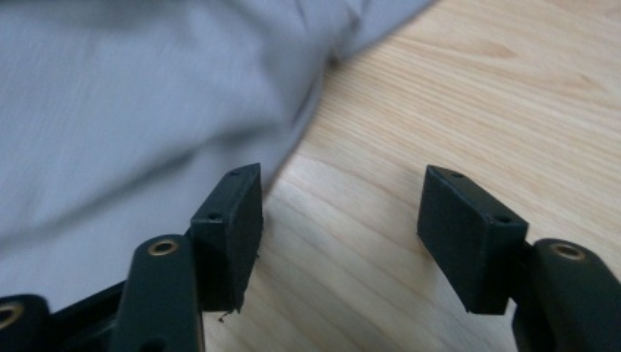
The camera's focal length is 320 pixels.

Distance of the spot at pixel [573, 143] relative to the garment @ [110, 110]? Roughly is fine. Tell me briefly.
About 7 in, straight-line.
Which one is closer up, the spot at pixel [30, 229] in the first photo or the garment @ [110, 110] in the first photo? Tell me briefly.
The nearer one is the spot at pixel [30, 229] in the first photo.
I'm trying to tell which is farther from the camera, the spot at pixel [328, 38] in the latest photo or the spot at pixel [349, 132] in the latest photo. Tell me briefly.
It's the spot at pixel [328, 38] in the latest photo.
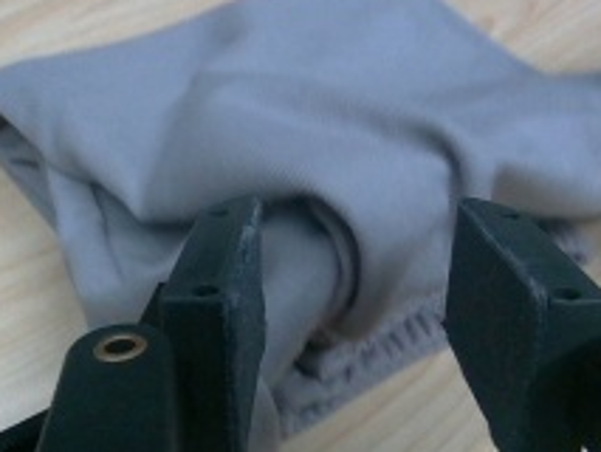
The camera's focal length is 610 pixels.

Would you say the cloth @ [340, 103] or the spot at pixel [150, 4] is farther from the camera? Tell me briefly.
The spot at pixel [150, 4] sits farther back.
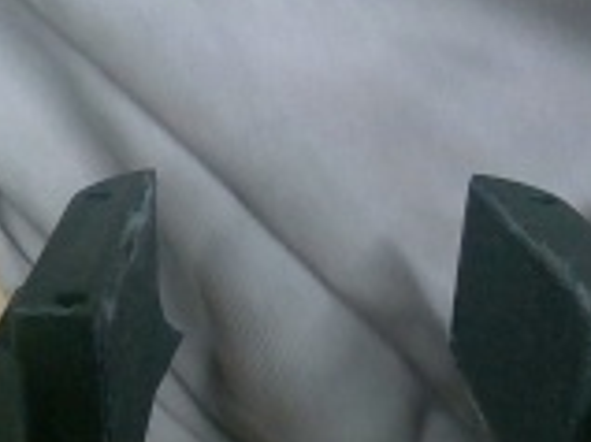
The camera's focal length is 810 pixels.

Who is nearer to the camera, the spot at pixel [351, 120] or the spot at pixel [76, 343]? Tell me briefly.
That's the spot at pixel [76, 343].
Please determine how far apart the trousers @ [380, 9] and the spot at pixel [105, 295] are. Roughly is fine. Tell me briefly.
Around 4 in, point to point.
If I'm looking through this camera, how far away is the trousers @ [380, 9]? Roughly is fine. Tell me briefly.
7 in, roughly.
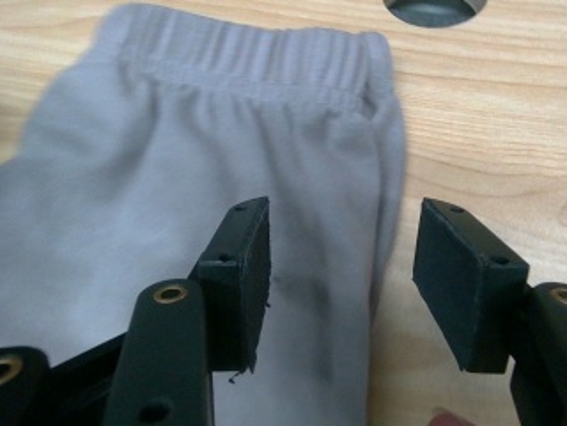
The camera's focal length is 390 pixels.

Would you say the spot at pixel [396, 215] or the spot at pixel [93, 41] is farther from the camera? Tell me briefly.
I think the spot at pixel [93, 41].
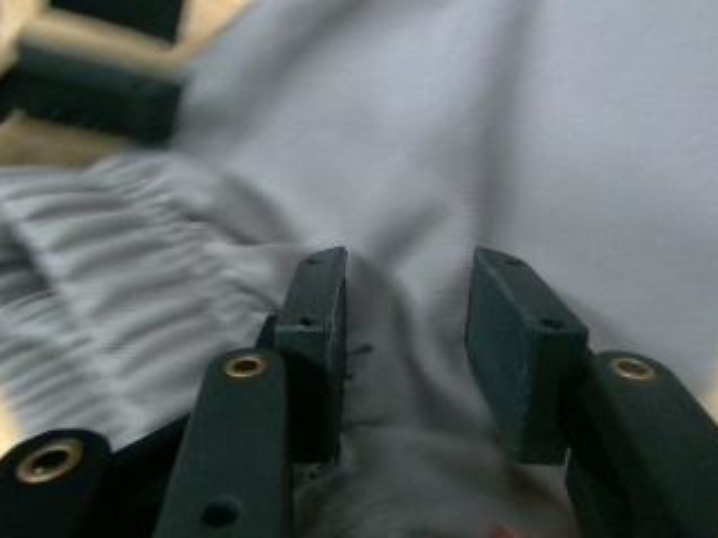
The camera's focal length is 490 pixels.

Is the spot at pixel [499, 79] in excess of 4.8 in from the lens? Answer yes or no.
Yes.
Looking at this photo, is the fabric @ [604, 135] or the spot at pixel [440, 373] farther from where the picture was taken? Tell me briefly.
It would be the fabric @ [604, 135].
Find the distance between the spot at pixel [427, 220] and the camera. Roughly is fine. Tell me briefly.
Looks like 5 in.
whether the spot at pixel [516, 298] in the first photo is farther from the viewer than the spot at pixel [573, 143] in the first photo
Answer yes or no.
No.
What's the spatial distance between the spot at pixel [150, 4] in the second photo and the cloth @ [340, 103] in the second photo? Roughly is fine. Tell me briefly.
That's roughly 6 in.
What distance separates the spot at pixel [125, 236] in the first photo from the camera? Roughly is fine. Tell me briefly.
Maybe 4 in.
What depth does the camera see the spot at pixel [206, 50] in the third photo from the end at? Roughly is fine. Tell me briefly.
Roughly 6 in from the viewpoint.
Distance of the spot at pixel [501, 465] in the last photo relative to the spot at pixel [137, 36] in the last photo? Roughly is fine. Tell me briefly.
The distance is about 7 in.
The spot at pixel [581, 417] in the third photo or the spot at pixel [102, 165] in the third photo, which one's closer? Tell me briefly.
That's the spot at pixel [581, 417] in the third photo.
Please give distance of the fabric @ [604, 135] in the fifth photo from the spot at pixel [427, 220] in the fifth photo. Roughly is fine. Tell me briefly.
Around 2 in, point to point.
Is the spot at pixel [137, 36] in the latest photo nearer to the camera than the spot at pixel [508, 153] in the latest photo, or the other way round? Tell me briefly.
The nearer one is the spot at pixel [508, 153] in the latest photo.
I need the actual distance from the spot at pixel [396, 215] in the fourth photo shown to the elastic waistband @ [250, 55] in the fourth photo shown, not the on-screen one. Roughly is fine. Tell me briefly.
The distance is about 4 in.
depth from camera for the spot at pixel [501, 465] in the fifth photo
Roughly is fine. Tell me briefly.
The spot at pixel [501, 465] in the fifth photo sits about 4 in away.
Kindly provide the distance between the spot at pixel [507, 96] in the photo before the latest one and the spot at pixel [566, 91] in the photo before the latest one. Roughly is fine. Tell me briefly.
It comes to 1 in.
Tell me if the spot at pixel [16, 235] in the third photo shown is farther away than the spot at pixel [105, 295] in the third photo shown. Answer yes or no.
Yes.
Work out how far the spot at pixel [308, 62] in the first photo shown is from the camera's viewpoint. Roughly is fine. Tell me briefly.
6 in from the camera.
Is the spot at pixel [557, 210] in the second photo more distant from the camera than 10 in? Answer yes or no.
No.
